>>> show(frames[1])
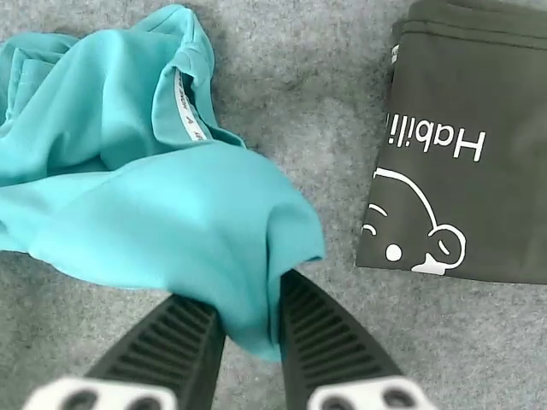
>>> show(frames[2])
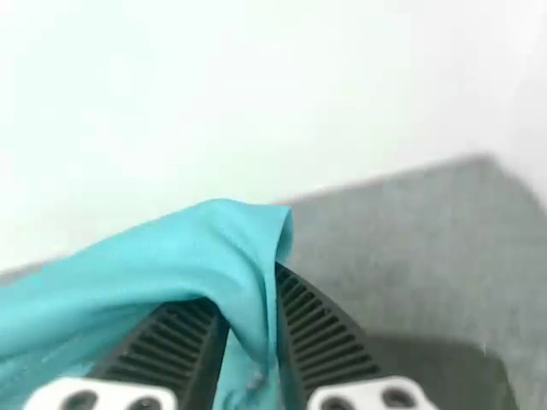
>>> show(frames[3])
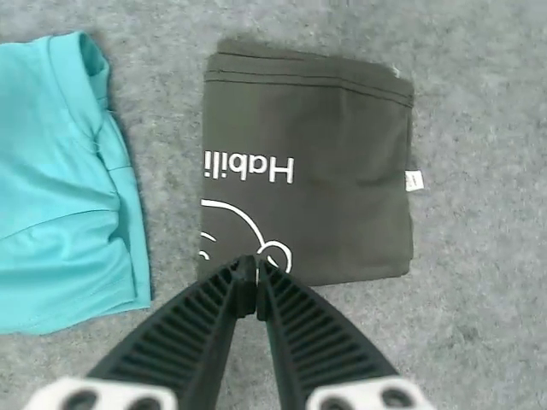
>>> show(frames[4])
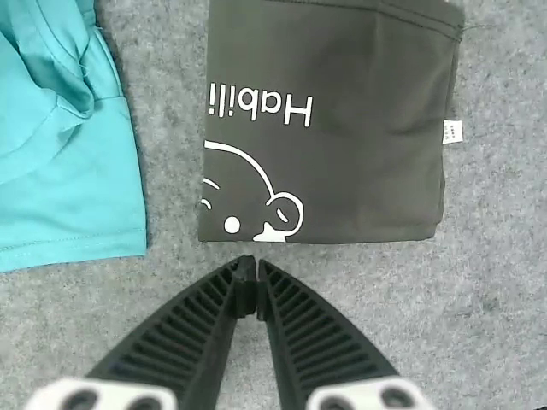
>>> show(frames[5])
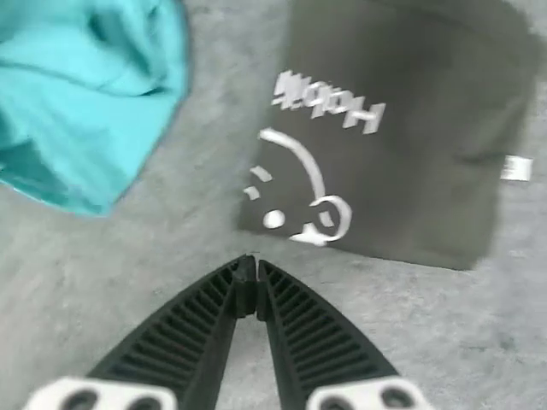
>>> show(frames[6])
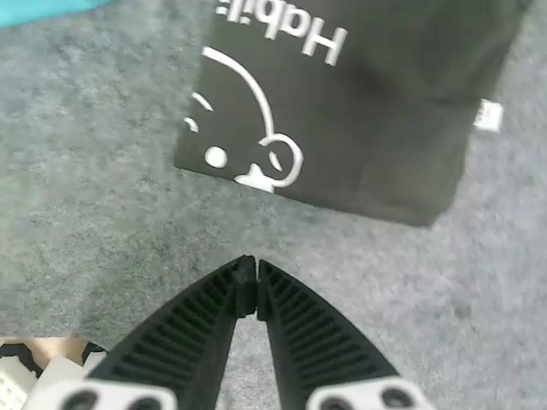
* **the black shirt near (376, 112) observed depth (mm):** 214
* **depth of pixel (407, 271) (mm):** 271
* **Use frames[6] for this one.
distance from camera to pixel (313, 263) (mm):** 260
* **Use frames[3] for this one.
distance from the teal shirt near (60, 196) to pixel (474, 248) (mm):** 323
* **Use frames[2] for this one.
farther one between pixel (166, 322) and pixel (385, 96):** pixel (385, 96)
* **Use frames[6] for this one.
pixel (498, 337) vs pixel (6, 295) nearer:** pixel (6, 295)
